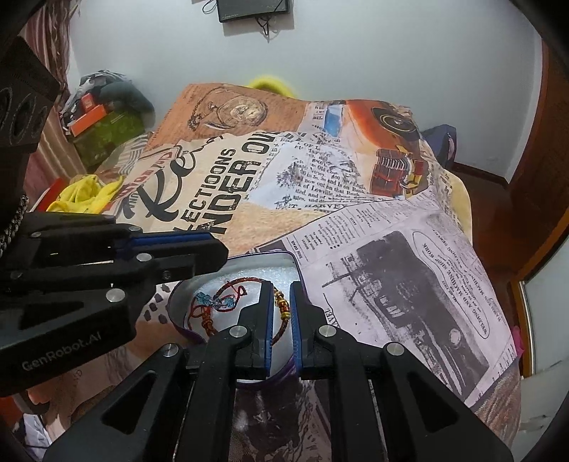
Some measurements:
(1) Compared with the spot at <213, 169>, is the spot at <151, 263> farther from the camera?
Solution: no
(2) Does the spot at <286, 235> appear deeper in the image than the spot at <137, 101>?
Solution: no
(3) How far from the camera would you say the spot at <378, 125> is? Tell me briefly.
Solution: Looks like 0.488 metres.
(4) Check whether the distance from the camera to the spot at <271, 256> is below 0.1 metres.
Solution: no
